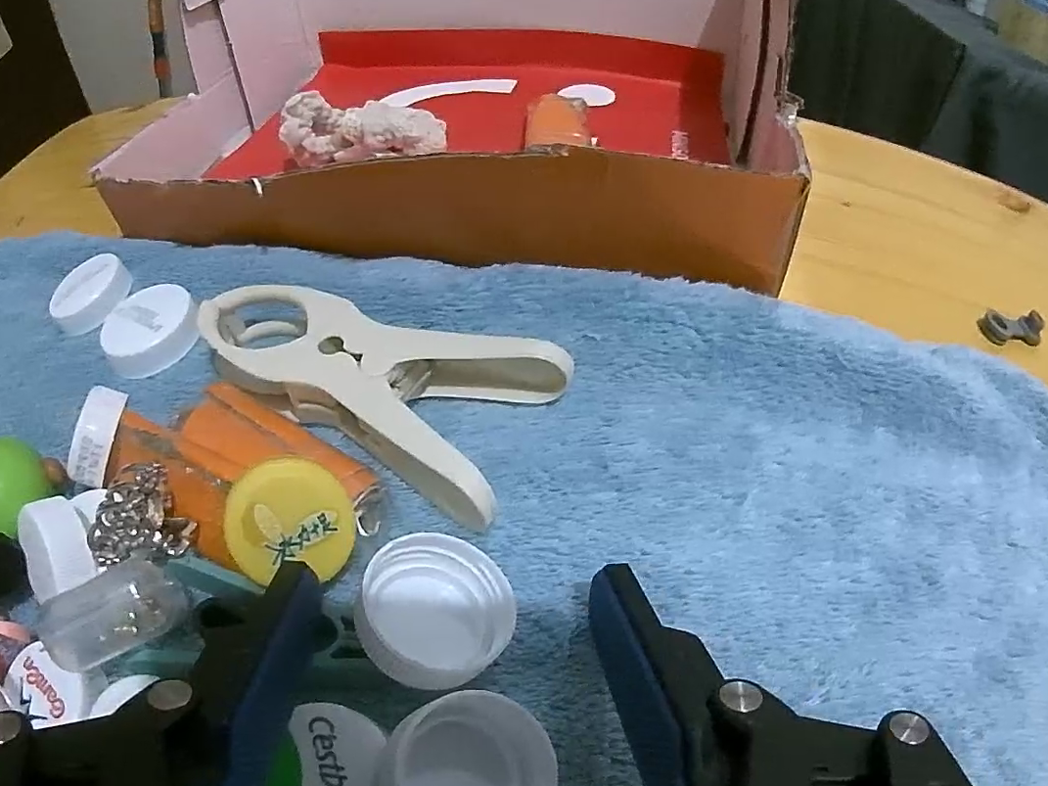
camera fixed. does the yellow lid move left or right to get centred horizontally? right
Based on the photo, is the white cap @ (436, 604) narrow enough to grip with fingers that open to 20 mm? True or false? false
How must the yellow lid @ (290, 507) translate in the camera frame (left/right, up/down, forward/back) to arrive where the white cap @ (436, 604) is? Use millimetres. right 31 mm / down 18 mm / back 9 mm
